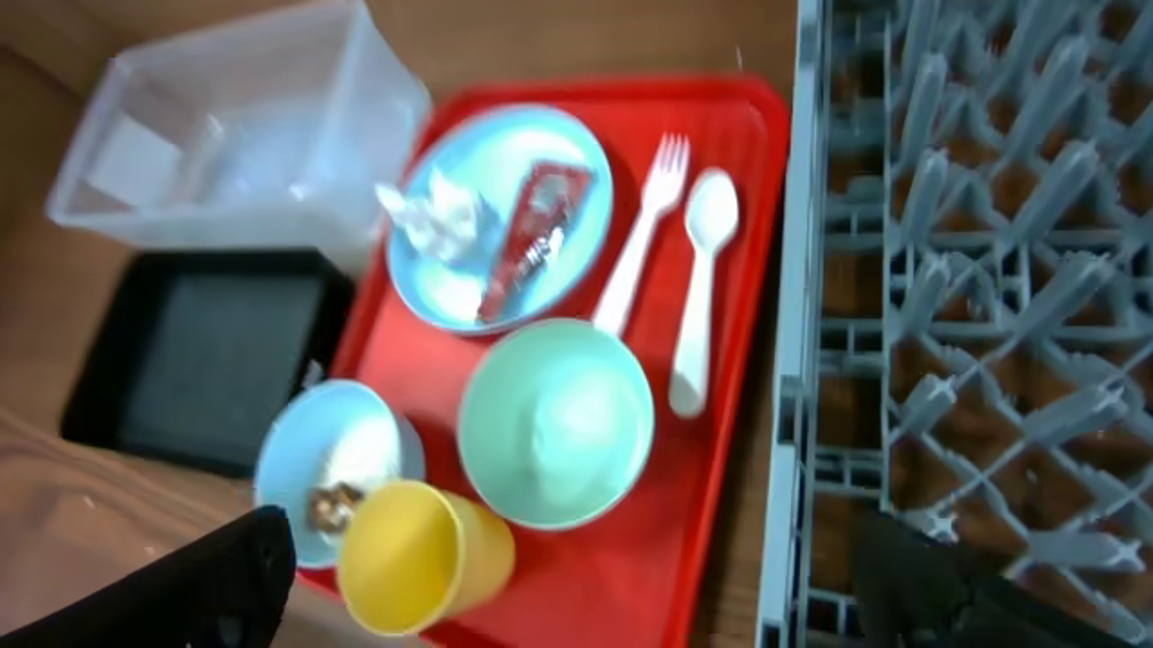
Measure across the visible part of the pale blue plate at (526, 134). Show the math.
Physical size ≈ 18.8 cm
Edge pixels: (465, 334), (541, 107)
Apparent size = sqrt((541 - 465)^2 + (334 - 107)^2) = 239 px
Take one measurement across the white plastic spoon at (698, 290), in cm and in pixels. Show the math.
Physical size ≈ 16.4 cm
Edge pixels: (677, 412), (720, 169)
Apparent size = sqrt((720 - 677)^2 + (412 - 169)^2) = 247 px
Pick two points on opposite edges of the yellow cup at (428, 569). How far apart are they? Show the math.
Physical size ≈ 8.9 cm
Edge pixels: (344, 535), (493, 595)
Apparent size = sqrt((493 - 344)^2 + (595 - 535)^2) = 161 px
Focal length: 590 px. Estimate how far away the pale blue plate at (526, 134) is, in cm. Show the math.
Distance from the camera = focal length * physical size / apparent size = 590 * 18.8 / 239 = 46.4 cm
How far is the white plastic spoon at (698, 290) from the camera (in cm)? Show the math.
Distance from the camera = focal length * physical size / apparent size = 590 * 16.4 / 247 = 39.2 cm
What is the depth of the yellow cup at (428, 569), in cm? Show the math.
Distance from the camera = focal length * physical size / apparent size = 590 * 8.9 / 161 = 32.6 cm
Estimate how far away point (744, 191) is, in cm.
38.7
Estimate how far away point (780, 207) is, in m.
0.37
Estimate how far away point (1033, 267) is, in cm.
30.4
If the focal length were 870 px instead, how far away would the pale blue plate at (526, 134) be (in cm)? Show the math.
Distance from the camera = focal length * physical size / apparent size = 870 * 18.8 / 239 = 68.4 cm
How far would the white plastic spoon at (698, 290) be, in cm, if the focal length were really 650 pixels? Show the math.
Distance from the camera = focal length * physical size / apparent size = 650 * 16.4 / 247 = 43.2 cm
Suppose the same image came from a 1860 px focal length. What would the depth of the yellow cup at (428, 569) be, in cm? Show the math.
Distance from the camera = focal length * physical size / apparent size = 1860 * 8.9 / 161 = 102.8 cm
